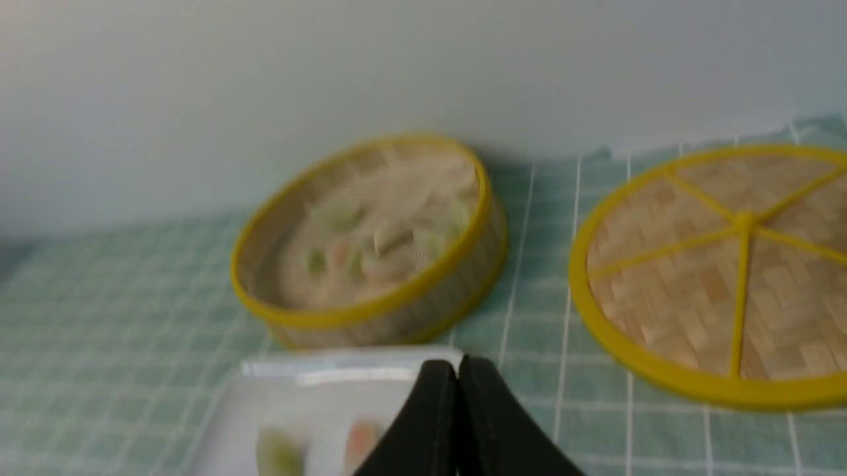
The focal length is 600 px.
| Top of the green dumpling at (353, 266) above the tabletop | 3.9 centimetres. |
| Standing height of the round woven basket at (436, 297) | 6.4 centimetres. |
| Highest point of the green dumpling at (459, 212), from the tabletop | 5.4 centimetres. |
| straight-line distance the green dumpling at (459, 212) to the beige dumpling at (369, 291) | 10.8 centimetres. |
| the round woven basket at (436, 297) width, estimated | 22.9 centimetres. |
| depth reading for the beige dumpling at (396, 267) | 54.3 centimetres. |
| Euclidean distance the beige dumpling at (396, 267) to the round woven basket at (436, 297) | 7.6 centimetres. |
